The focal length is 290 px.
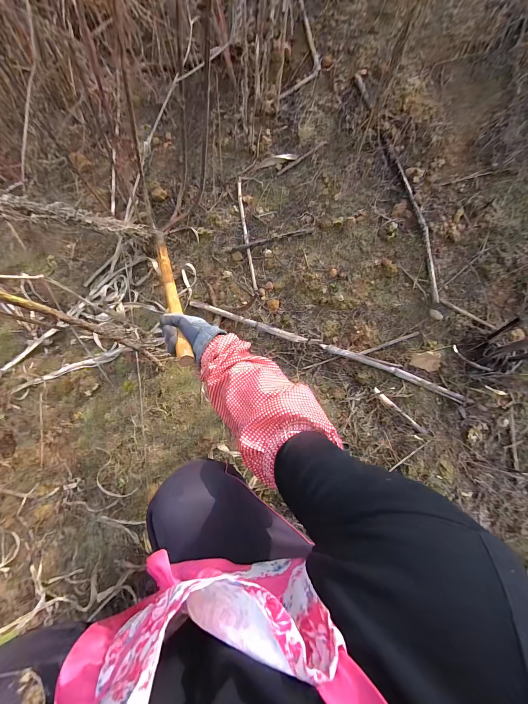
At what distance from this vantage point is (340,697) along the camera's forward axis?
137 millimetres

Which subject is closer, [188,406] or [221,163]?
[188,406]

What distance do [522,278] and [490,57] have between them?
0.54 meters

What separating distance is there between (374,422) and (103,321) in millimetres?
814

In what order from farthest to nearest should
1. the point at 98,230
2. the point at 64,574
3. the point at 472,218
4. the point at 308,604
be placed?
the point at 472,218
the point at 64,574
the point at 98,230
the point at 308,604

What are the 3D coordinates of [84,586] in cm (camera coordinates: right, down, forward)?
(-39.5, 51.5, 62.9)

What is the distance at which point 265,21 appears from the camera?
2.453 feet

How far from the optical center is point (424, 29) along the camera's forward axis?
2.314 feet

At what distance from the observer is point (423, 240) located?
2.493ft

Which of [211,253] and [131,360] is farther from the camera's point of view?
[211,253]

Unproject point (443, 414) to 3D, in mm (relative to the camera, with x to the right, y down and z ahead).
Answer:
(485, 170, 773)

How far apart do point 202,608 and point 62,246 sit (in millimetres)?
1038

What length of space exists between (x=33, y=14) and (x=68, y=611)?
1.54 m

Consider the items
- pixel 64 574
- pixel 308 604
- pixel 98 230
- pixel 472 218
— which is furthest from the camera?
pixel 472 218

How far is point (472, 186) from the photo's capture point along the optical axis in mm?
749

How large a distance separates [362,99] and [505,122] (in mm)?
358

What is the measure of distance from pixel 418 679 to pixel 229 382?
32.5 cm

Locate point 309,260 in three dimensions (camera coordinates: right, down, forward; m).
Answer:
(0.133, -0.269, 0.840)

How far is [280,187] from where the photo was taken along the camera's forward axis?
2.768 feet

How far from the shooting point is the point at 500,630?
0.13m

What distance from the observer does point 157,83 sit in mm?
937

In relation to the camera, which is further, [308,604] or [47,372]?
[47,372]

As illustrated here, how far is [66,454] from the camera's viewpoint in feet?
2.37
